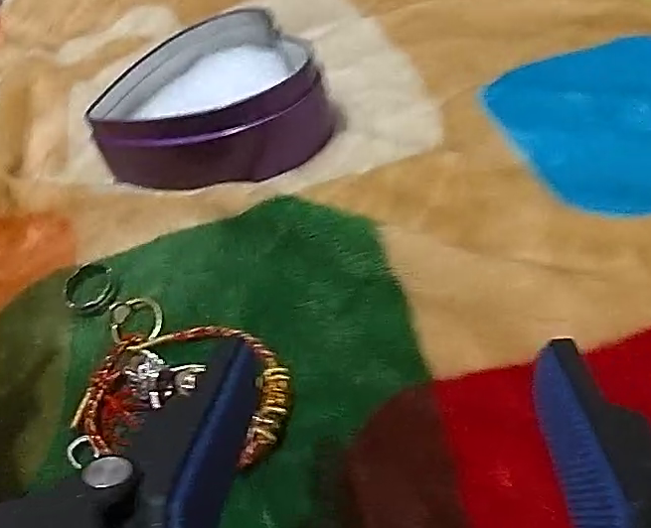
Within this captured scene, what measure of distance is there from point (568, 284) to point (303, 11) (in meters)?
0.22

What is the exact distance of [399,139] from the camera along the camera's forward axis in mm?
225

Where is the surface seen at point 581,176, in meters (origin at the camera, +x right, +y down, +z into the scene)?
(0.082, -0.027, 0.184)

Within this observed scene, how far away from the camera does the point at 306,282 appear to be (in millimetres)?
185

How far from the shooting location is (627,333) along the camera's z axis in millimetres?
138

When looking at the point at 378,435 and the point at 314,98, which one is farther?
the point at 314,98

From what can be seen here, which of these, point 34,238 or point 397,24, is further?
point 397,24

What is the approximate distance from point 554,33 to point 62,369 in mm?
236

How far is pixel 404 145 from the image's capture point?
222mm

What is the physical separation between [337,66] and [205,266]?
0.12 meters

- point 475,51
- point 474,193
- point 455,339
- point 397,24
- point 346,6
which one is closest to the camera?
point 455,339

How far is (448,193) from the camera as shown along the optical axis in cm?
19.6

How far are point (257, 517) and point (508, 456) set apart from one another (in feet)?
0.20

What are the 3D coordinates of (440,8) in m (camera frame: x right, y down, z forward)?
(0.054, -0.123, 0.274)

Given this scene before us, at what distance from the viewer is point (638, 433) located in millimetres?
81

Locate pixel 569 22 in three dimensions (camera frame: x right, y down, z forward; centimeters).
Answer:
(10.7, -10.6, 24.1)

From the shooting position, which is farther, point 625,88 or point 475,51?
point 475,51

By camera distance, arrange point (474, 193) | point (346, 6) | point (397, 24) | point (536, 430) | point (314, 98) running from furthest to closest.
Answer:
point (346, 6) → point (397, 24) → point (314, 98) → point (474, 193) → point (536, 430)

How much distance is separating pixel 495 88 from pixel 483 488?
0.521 ft

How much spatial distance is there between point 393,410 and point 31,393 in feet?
0.40

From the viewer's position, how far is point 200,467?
3.30 inches

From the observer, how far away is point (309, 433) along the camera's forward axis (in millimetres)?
156

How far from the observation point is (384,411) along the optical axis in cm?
15.3
